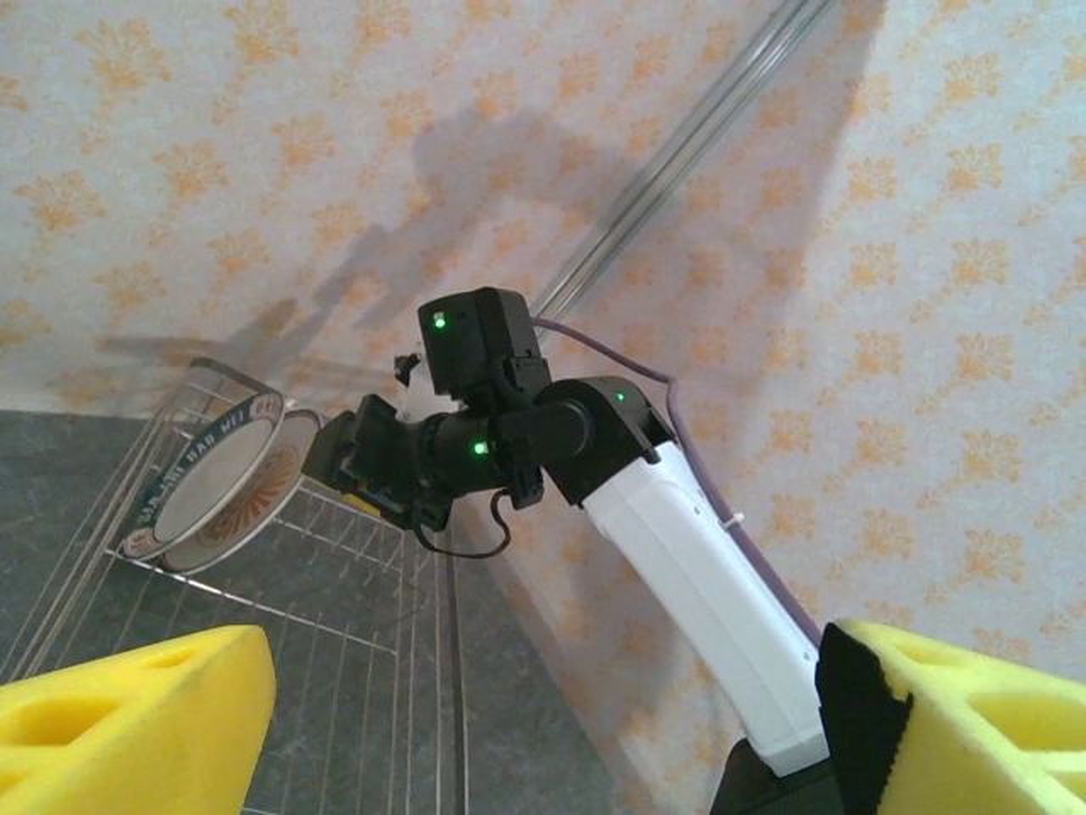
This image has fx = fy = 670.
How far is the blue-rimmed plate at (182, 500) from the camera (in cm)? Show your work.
True size ≈ 17.9 cm
Opposite edges: (130, 557), (279, 395)
Size in pixels = √((279 − 130)² + (557 − 395)²) = 220 px
Depth = focal length × true size ÷ size in pixels = 670 × 17.9 ÷ 220 = 54.5 cm
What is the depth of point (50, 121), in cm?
45.6
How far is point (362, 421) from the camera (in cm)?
46.3
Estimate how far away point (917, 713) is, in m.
0.07
